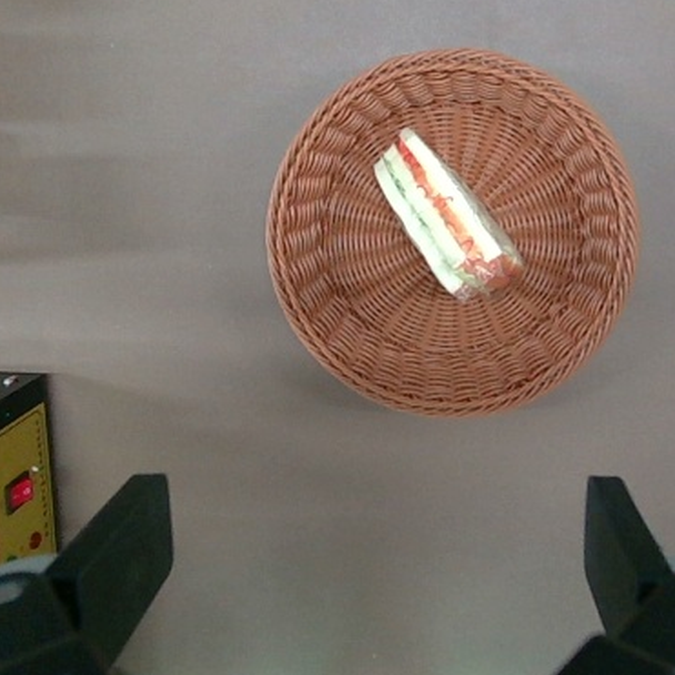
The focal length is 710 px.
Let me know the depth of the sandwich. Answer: It's roughly 19.7 inches from the lens.
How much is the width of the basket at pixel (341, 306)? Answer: Somewhere near 11.5 inches.
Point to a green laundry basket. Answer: This photo doesn't show any green laundry basket.
